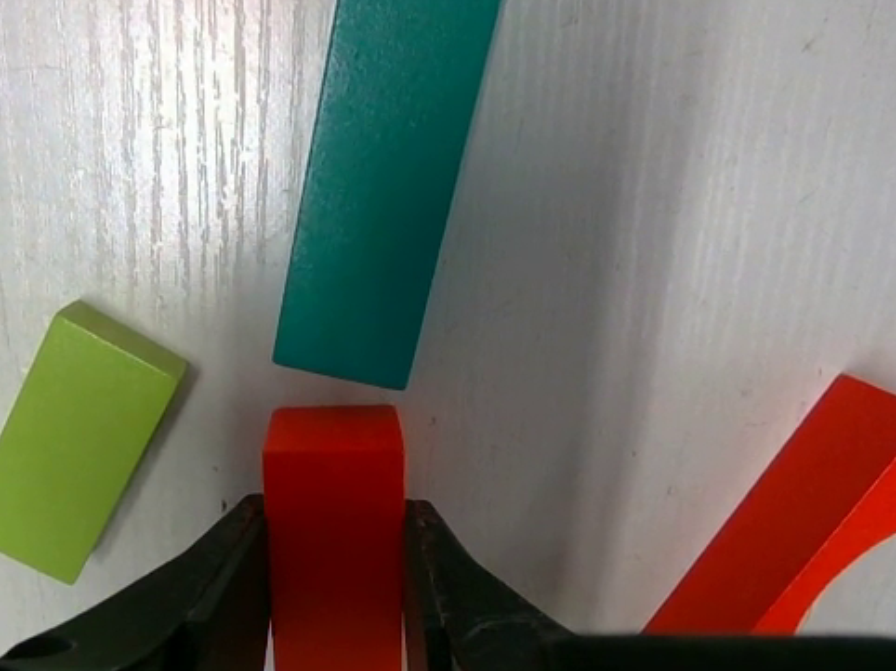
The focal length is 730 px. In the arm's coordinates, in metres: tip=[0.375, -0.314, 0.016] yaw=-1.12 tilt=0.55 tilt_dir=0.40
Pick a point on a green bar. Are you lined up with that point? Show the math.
Green bar: pixel (101, 385)
Spot straight below the gripper: (339, 516)
Error right in the picture ≈ -0.042 m
Error up in the picture ≈ 0.030 m
Picture right, in the arm's axes = (cos(yaw), sin(yaw)) = (cos(-1.12), sin(-1.12)) = (0.436, -0.900)
Picture up, in the arm's axes = (-sin(yaw), cos(yaw)) = (0.900, 0.436)
Move = error right × picture right + error up × picture up = -0.042 × (0.436, -0.900) + 0.030 × (0.900, 0.436) = (0.009, 0.051) m
Goal = tip + move = (0.375, -0.314) + (0.009, 0.051) = (0.384, -0.263) m
Distance to move = √(0.009² + 0.051²) = 0.052 m
Lined up (within 0.02 m)? 0.052 ≥ 0.02, so no
